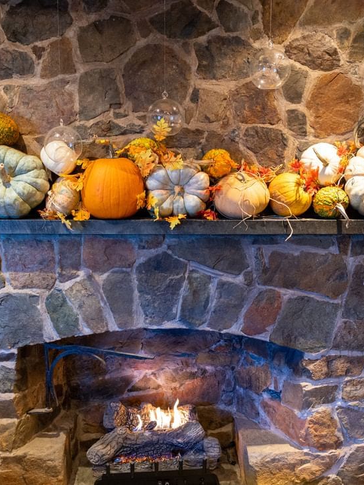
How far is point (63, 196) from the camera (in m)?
2.18
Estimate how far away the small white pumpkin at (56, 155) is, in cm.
220.8
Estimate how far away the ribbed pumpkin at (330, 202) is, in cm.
216.0
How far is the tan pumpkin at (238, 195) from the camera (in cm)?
212.5
